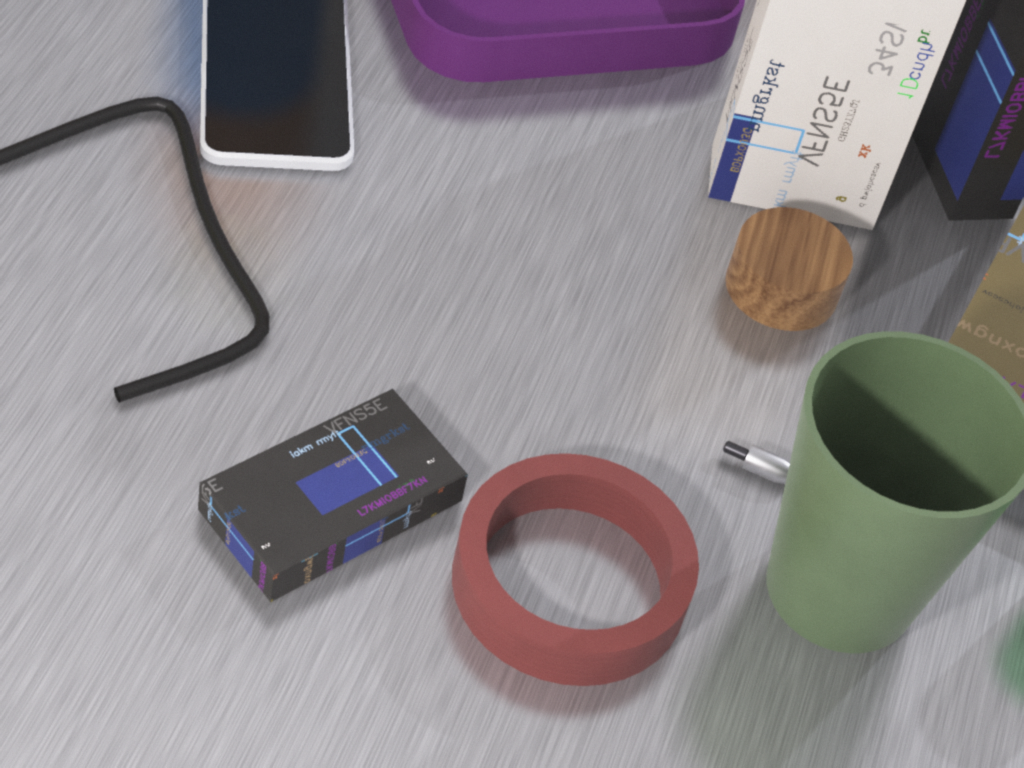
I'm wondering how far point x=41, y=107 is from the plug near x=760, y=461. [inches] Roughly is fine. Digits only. 15
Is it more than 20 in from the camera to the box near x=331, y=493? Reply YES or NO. YES
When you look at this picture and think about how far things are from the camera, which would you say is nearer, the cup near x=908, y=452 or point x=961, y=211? cup near x=908, y=452
